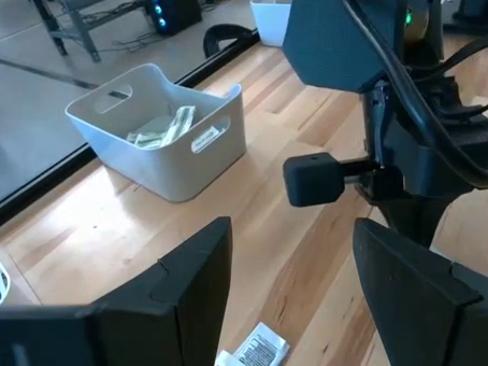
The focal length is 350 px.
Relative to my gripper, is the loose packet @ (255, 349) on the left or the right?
left
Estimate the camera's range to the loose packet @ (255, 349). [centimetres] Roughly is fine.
26 centimetres
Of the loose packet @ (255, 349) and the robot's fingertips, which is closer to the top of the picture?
the robot's fingertips
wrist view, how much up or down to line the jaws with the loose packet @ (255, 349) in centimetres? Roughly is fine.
15 centimetres down
